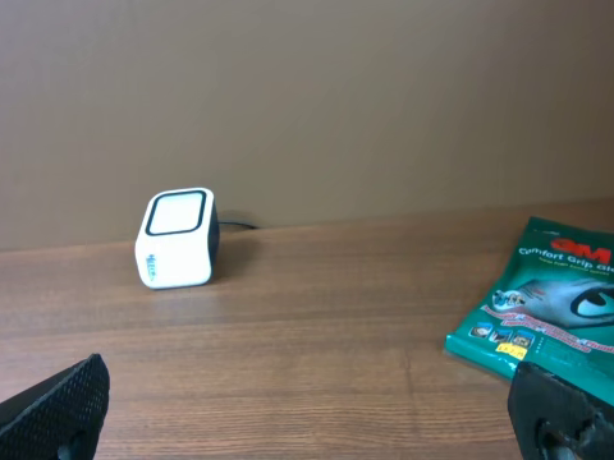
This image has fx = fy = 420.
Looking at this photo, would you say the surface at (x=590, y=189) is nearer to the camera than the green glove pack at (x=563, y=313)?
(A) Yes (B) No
(B)

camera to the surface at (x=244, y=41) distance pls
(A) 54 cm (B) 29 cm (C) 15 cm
(A)

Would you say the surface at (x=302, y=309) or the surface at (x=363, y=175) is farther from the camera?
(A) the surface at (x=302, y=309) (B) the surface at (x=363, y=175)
(B)

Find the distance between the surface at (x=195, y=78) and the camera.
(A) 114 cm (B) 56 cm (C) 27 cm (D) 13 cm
(B)

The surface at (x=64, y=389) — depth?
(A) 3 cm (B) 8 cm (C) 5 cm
(B)

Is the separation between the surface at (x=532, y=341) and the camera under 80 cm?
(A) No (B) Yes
(B)

